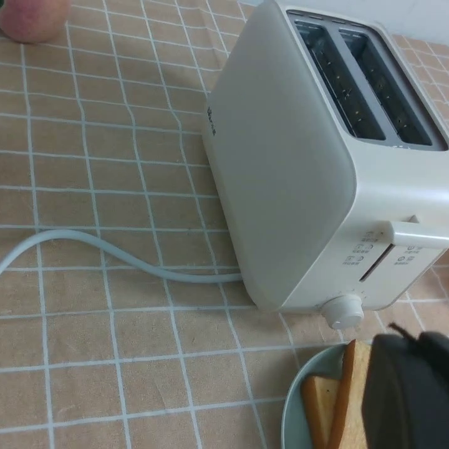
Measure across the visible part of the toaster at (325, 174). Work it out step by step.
Physical span ≈ 24.2 cm
Edge pixels: (239, 37), (401, 294)
Apparent span = sqrt((401 - 239)^2 + (294 - 37)^2) = 304 px
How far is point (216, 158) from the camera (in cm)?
48.9
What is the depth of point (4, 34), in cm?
55.8
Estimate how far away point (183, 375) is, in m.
0.414
